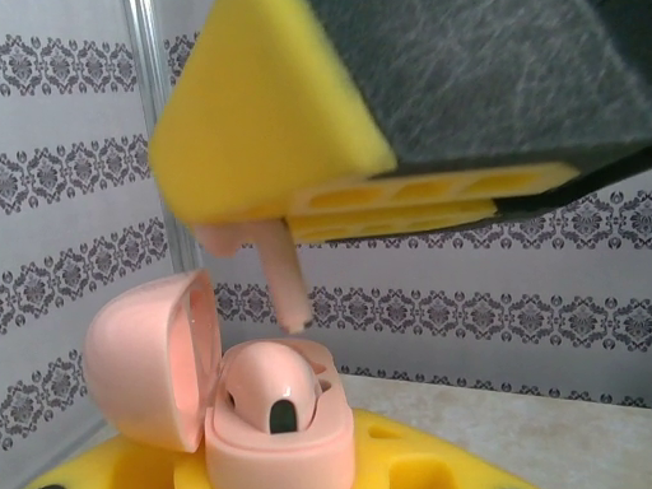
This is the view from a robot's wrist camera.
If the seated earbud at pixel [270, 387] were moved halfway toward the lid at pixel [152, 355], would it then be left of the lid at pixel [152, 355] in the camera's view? No
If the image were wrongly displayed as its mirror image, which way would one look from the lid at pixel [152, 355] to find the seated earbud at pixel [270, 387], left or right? Left
